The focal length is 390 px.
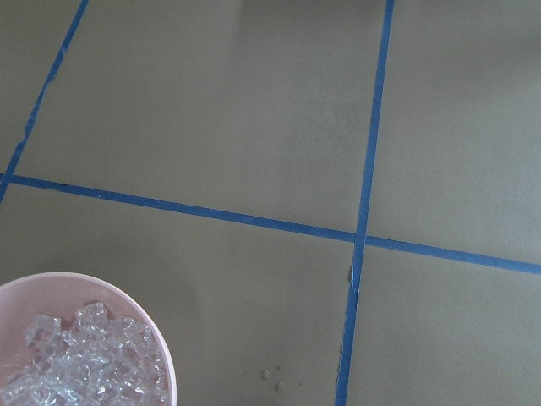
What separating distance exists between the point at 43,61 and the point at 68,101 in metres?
0.075

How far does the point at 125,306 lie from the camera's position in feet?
1.096

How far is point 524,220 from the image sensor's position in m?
0.415

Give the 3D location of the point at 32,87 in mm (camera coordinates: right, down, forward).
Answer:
(-298, -142, 485)

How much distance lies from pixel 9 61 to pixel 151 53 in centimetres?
18.4

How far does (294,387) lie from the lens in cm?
37.0

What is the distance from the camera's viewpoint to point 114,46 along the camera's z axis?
0.502 meters

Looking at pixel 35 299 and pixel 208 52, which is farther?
pixel 208 52

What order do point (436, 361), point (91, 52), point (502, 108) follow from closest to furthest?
point (436, 361), point (502, 108), point (91, 52)

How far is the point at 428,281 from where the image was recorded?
0.398 metres

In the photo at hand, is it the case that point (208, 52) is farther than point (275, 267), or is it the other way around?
point (208, 52)

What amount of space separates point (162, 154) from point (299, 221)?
176mm

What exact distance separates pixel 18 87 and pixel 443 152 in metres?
0.520

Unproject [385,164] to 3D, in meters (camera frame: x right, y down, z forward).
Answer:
(0.128, -0.042, 0.439)

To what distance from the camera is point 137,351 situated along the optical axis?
350mm

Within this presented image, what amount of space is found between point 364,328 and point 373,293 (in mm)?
36

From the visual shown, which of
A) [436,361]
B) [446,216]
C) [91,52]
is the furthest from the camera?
[91,52]

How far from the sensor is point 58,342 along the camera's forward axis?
1.163 feet

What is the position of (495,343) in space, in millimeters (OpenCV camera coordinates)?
(217, 138, 378)

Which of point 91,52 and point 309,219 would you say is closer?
point 309,219

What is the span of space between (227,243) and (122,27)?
325mm

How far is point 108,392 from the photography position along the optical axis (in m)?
0.331

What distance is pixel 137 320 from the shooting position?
1.156ft
